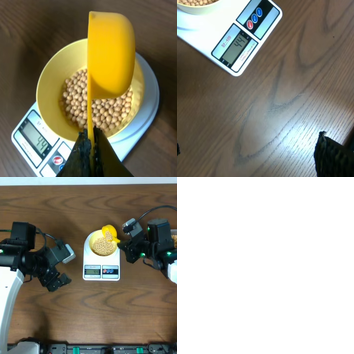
Q1. Determine the lateral and vertical displacement of the end effector required to align it with the display @ <238, 46> in the gripper's own frame. Give it in centimeters.
A1. 1.6 cm to the left / 1.5 cm up.

Q2. Tell me how much farther the gripper must advance to line up with the display @ <238, 46>. Give it in centimeters.
A2. 20.9 cm.

